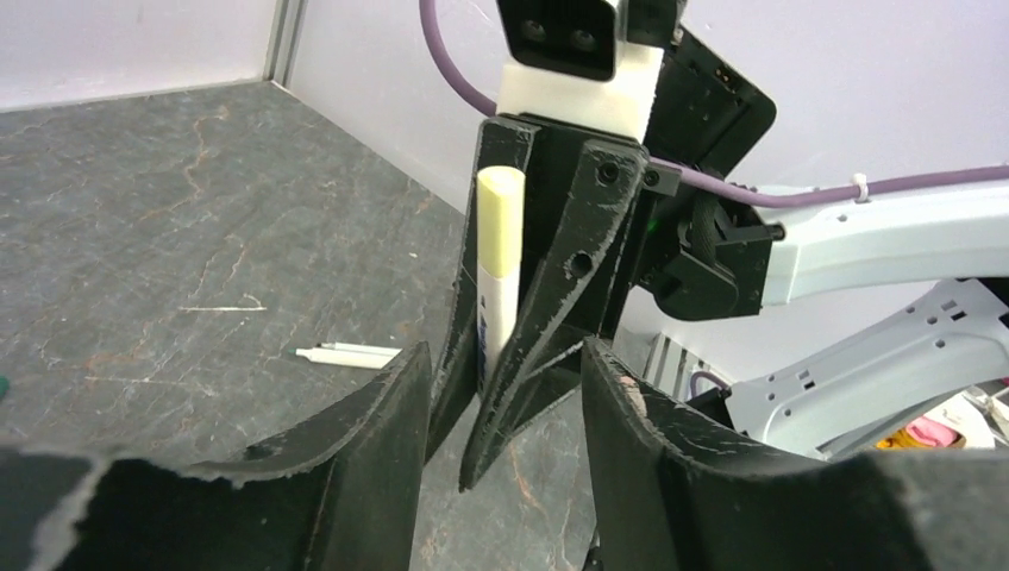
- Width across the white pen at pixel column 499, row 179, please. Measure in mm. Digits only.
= 12
